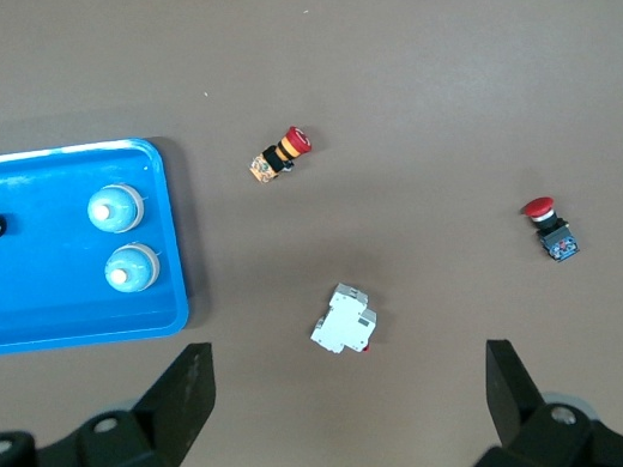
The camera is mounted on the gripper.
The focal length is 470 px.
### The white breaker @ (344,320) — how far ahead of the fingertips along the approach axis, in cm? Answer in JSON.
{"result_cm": 41.3}

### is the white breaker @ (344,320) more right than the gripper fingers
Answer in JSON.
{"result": false}

